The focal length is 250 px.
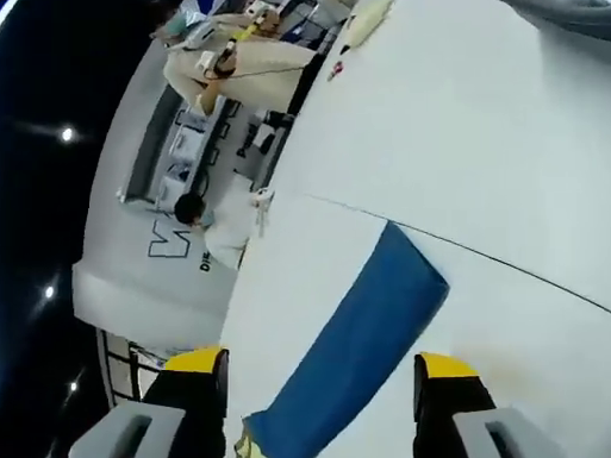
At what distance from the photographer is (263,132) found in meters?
2.302

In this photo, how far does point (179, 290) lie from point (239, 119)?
201.2 cm

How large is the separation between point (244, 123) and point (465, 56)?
2.665m

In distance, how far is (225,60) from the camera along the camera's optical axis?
870 mm

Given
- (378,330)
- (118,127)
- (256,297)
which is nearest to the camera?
(378,330)

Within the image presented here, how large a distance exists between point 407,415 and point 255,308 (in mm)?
499

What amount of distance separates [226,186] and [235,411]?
2.390 meters

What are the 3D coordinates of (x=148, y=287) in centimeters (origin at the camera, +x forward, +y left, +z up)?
(237.1, 177.3, -63.6)

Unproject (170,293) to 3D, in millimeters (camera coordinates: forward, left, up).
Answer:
(2476, 1522, -709)

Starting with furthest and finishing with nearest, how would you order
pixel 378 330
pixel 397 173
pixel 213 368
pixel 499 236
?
pixel 397 173 > pixel 378 330 > pixel 499 236 > pixel 213 368

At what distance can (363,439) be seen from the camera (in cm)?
13.7

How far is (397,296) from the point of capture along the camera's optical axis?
6.56 inches

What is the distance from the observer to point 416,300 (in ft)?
0.487

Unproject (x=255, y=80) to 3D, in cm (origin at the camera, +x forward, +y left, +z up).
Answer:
(94.0, 22.0, 64.9)

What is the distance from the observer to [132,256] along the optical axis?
233.8 centimetres

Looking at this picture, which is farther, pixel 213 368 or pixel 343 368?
pixel 343 368

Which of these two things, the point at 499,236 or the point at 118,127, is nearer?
the point at 499,236

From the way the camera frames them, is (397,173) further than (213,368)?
Yes

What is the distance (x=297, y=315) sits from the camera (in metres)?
0.331

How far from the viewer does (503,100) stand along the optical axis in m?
0.118

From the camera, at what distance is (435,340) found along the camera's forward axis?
0.126 m

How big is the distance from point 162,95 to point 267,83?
1.402 metres

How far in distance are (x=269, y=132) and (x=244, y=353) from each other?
6.906 ft
